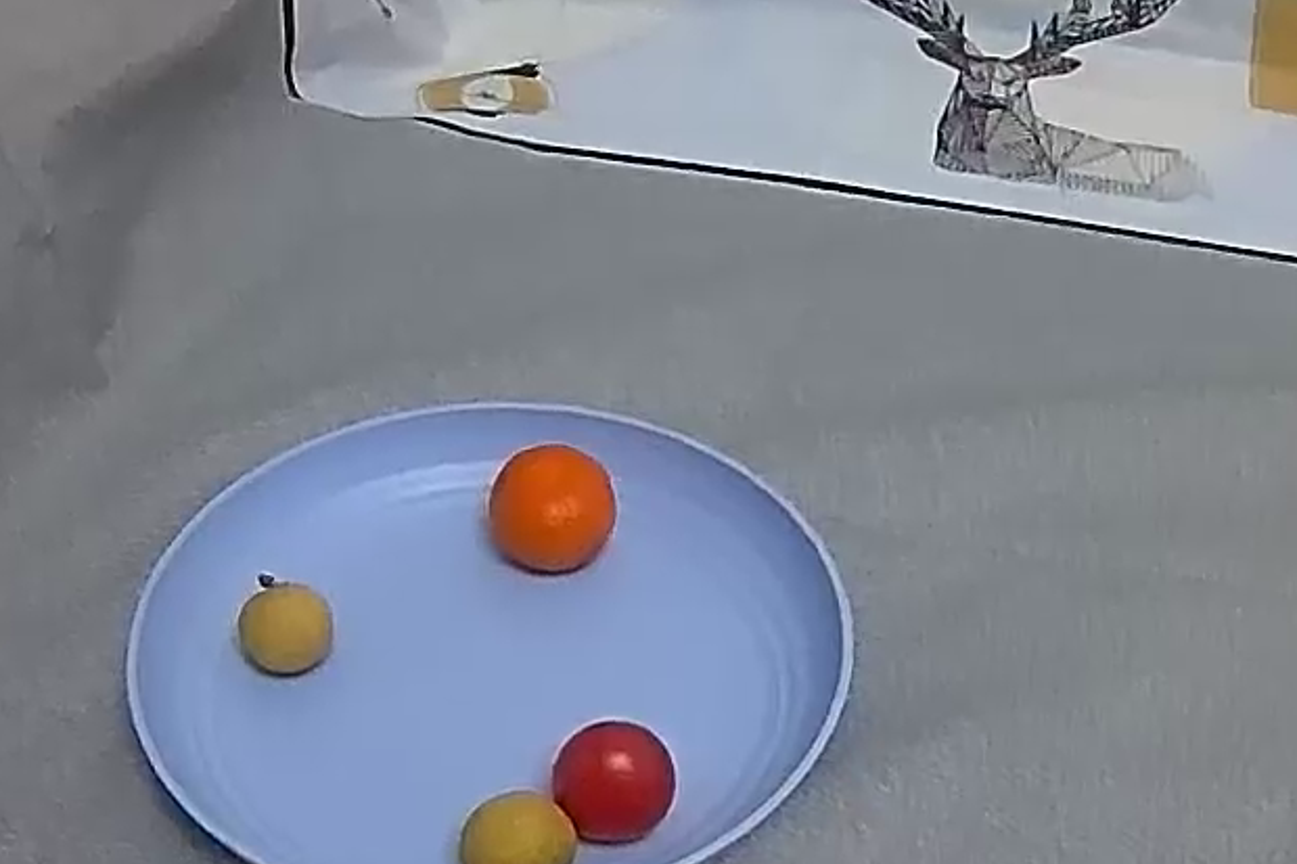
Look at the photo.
**If both sat the same distance from one lamp, which of the orange fruit located at (x=551, y=507) or the blue plate located at (x=703, y=628) would cast the larger shadow?
a. the blue plate
b. the orange fruit**
a. the blue plate

**If a sorter got both items wrong, which would it have put in the 'small' bin: the orange fruit located at (x=551, y=507) or the blue plate located at (x=703, y=628)?
a. the blue plate
b. the orange fruit**
a. the blue plate

